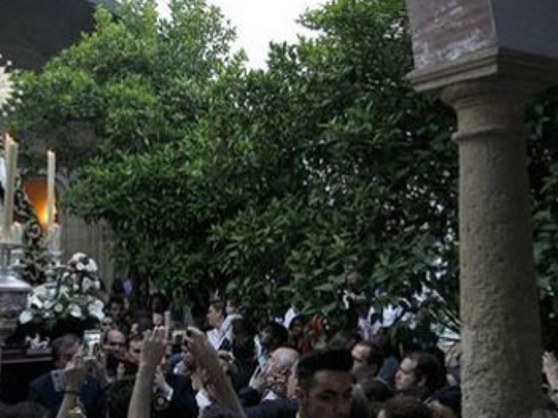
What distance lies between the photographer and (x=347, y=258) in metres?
8.09

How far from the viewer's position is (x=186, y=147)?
12074 millimetres

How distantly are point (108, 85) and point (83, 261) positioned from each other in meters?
5.51

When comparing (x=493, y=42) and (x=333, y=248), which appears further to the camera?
(x=333, y=248)

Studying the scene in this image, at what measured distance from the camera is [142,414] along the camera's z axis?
3486 millimetres

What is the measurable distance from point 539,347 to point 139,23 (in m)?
11.3

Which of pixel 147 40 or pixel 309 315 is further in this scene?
pixel 147 40

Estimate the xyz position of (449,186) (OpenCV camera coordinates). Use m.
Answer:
(1.38, -0.18, 8.25)

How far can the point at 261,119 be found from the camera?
9.61 meters

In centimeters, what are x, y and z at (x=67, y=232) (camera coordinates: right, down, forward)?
(-391, 44, 1834)

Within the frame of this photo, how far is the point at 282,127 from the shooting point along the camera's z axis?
9.35 meters

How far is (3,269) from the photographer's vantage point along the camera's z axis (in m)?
3.76

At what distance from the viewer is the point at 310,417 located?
3.85 m

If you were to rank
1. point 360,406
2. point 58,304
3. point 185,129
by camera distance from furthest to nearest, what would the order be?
point 185,129
point 58,304
point 360,406

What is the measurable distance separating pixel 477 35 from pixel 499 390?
1689 mm

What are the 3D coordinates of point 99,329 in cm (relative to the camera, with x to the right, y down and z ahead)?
(-149, 100, 827)

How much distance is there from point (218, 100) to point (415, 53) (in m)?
5.38

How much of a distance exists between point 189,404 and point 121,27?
33.8ft

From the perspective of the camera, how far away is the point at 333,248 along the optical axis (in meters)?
8.13

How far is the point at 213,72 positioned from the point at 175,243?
3.63 metres

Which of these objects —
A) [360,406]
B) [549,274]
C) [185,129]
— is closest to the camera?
[360,406]

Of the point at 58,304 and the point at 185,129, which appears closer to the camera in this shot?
the point at 58,304

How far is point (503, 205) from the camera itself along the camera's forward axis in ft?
15.6
